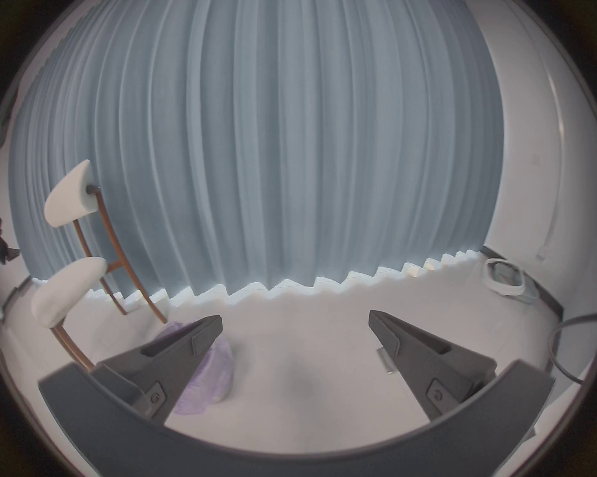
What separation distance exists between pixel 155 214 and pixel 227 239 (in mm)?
385

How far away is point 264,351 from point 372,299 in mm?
566

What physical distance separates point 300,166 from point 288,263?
492 millimetres

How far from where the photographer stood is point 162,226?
639 millimetres

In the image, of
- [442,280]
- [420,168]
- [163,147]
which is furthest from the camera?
[442,280]

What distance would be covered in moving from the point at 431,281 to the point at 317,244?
0.72m

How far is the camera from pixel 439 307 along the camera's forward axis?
59.0 centimetres

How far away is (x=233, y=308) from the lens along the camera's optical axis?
753mm

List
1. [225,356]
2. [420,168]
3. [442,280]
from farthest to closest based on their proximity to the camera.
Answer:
[442,280] > [420,168] > [225,356]

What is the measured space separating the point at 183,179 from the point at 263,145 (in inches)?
14.64

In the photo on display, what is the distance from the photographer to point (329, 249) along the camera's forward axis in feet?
2.49

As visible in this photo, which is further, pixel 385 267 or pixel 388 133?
pixel 385 267

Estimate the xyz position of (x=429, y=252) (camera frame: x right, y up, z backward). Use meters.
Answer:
(0.817, -0.081, -0.823)

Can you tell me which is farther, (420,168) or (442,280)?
(442,280)

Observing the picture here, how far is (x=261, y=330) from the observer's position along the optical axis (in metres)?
0.64

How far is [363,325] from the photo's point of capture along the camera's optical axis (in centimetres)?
61.6

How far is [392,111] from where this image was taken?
48.4cm

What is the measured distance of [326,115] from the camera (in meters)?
0.49

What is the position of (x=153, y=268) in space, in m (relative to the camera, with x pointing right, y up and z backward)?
(-0.821, -0.167, -0.713)

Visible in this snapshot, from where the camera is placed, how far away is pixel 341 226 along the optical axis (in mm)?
701

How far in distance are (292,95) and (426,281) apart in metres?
1.11

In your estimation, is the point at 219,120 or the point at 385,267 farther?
the point at 385,267

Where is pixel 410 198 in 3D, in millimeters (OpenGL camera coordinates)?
(538, 193, -663)
